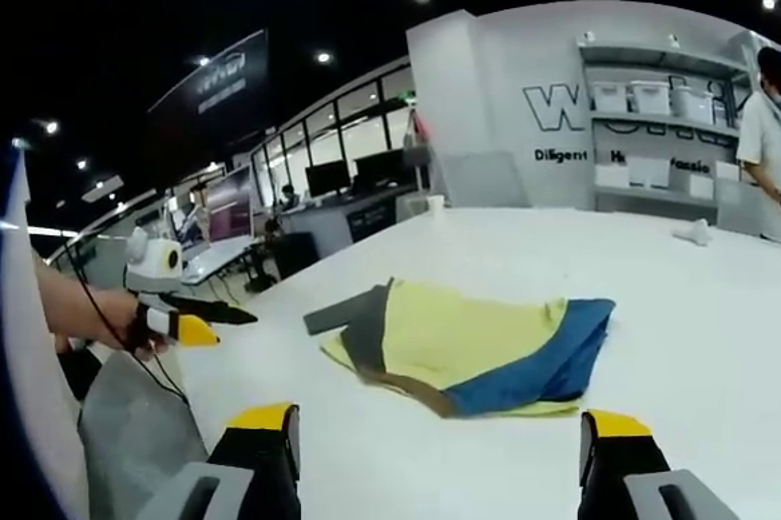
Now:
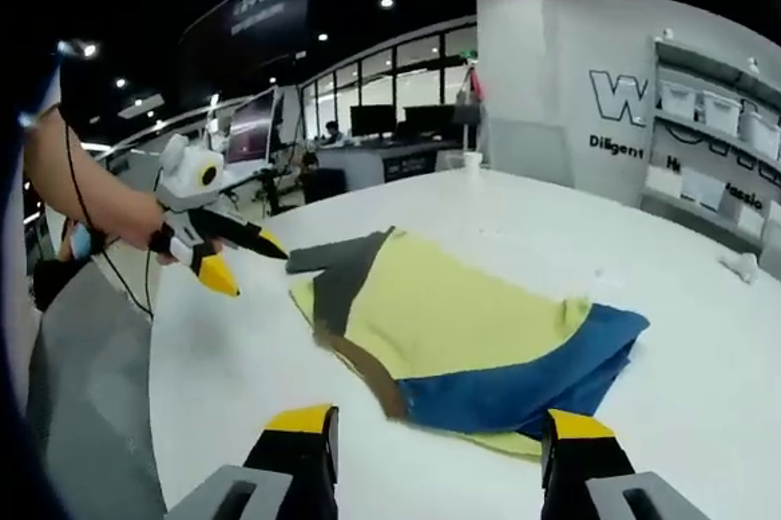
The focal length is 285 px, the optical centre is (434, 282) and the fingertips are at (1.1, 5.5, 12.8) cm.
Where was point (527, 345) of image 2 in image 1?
[527, 341]
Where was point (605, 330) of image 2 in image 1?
[582, 317]
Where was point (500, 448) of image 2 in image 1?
[532, 413]
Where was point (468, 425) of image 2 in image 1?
[504, 405]
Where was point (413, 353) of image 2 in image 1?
[446, 369]
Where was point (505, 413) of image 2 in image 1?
[527, 390]
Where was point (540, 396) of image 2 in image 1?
[549, 373]
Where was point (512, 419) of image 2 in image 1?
[533, 392]
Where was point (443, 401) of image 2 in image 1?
[481, 395]
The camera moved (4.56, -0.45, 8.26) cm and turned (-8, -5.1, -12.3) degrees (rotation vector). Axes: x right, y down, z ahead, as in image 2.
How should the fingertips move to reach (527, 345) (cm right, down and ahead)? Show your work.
In image 1: (527, 341)
Lens distortion: too large to triangulate
Depth: about 26.6 cm
Right of the camera: about 9.1 cm
Down from the camera: about 6.2 cm
From the fingertips = (right, down, depth) - fingertips = (9.1, 6.2, 26.6) - (1.1, 5.5, 12.8) = (8.0, 0.7, 13.8) cm
Between the fingers? no
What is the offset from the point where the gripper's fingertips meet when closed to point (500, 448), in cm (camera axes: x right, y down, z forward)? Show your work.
In image 1: (532, 413)
Lens distortion: large, but it mostly cancels out here
Corrected for the turn = (532, 413) rotated by (8, 5.1, 12.3) degrees = (529, 390)
Disparity in y = 390 - 448 = -58 px
Pixels from centre = 390 - 282 = 108 px
Depth = (focal length * move down - pixels from centre * move ahead) / disparity = (285 * (-0.45) - 108 * 8.26) / (-58) = (-128.25 - 892.08) / (-58) = -1020.33 / (-58) = 17.6 cm
Right of the camera: about 4.7 cm
Down from the camera: about 12.0 cm
From the fingertips = (right, down, depth) - fingertips = (4.7, 12.0, 17.6) - (1.1, 5.5, 12.8) = (3.6, 6.5, 4.8) cm
Between the fingers? no
